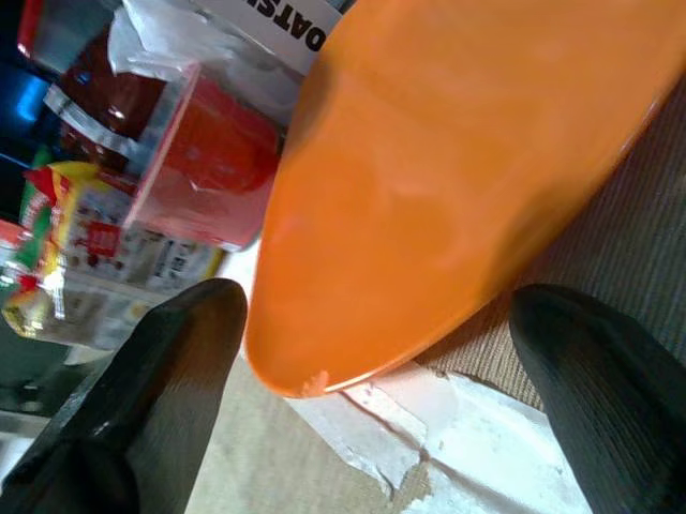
In the depth comparison of the spot at pixel (325, 329) and the spot at pixel (555, 221), the closer one is the spot at pixel (555, 221).
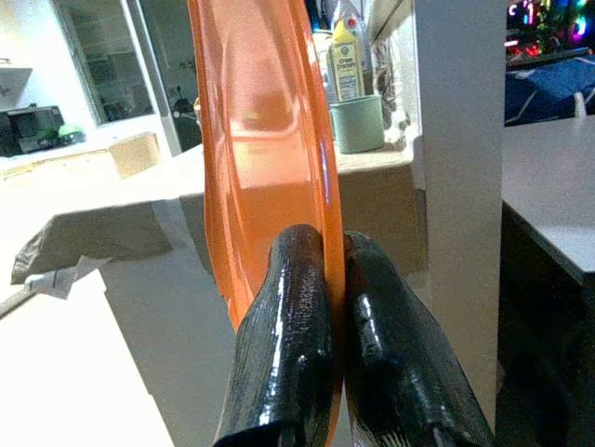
In the depth comparison of the spot at pixel (347, 330) and the spot at pixel (470, 140), the closer one is the spot at pixel (347, 330).
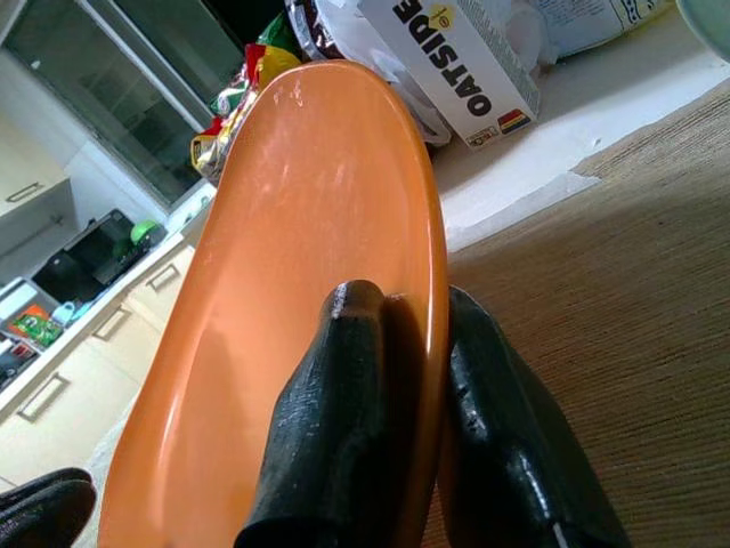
In the depth comparison of the spot at pixel (220, 299) and the spot at pixel (208, 154), the closer one is the spot at pixel (220, 299).
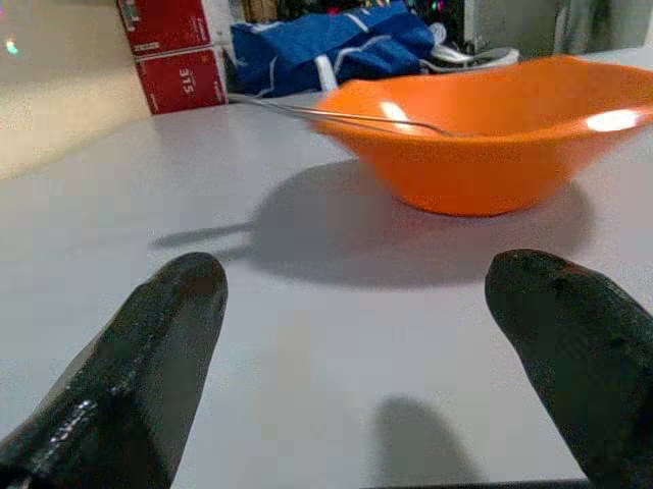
In the depth comparison of the spot at pixel (57, 311) and the spot at pixel (22, 256), the closer one is the spot at pixel (57, 311).
